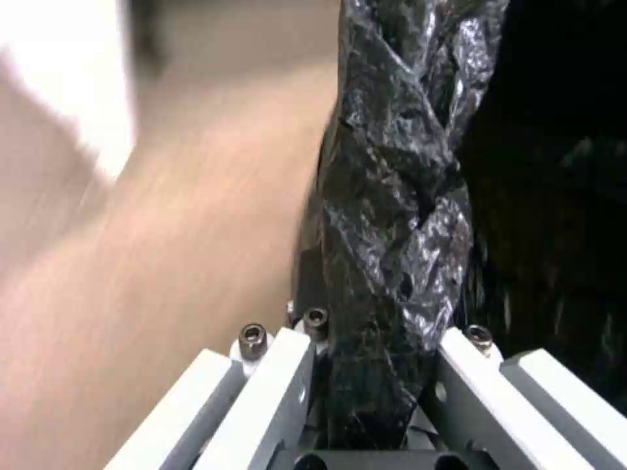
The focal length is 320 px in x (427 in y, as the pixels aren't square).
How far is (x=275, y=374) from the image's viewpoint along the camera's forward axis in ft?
0.239

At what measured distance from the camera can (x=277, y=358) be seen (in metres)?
0.077

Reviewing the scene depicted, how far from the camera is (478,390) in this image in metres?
0.067

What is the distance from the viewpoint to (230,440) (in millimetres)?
60
